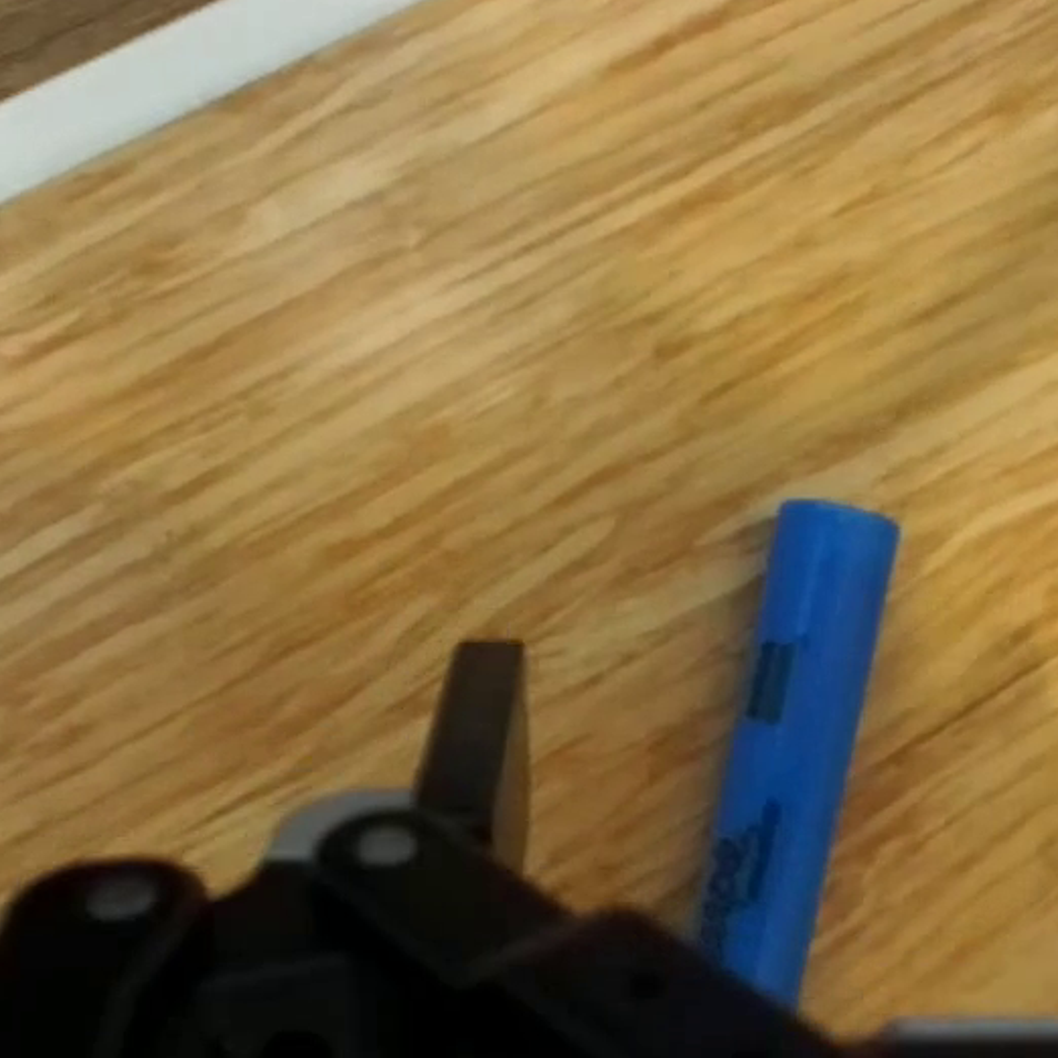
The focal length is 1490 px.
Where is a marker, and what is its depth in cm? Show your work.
Location: (799, 740)
Edge pixels: (730, 738), (849, 762)
Apparent span = sqrt((849 - 730)^2 + (762 - 738)^2) = 121 px
Real span: about 1.7 cm
Distance = focal length * real span / apparent span = 1490 * 1.7 / 121 = 20.9 cm
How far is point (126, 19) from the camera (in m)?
0.984
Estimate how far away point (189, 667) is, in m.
0.211
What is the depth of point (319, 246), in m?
0.221
